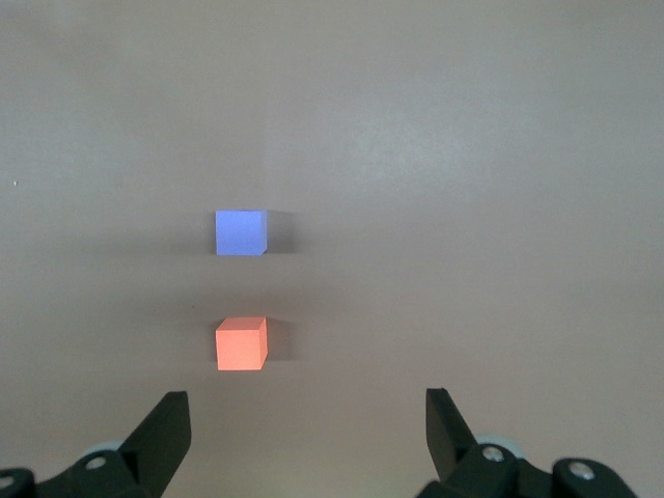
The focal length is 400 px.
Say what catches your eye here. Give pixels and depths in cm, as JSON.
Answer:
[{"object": "purple block", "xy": [241, 232], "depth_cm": 54.2}, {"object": "orange block", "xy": [241, 343], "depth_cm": 57.0}]

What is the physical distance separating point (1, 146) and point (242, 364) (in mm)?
473

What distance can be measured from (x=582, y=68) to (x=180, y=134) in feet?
1.92

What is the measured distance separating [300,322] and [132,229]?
29.0cm

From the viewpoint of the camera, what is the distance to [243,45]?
1.838 feet

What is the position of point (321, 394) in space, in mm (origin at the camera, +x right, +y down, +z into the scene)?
(-22, 233, 647)

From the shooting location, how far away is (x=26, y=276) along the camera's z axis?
2.004 feet

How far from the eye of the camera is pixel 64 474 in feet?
0.33

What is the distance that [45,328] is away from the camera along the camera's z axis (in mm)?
625

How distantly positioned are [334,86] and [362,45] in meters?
0.07

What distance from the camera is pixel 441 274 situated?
0.61m

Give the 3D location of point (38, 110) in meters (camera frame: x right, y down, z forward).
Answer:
(-0.426, -0.202, 0.573)

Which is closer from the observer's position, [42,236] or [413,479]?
[42,236]

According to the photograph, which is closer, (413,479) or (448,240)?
(448,240)

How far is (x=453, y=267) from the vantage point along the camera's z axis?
614mm

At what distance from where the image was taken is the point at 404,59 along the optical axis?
56.4 cm

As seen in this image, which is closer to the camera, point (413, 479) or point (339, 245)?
point (339, 245)

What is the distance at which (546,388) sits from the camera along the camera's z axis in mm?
645
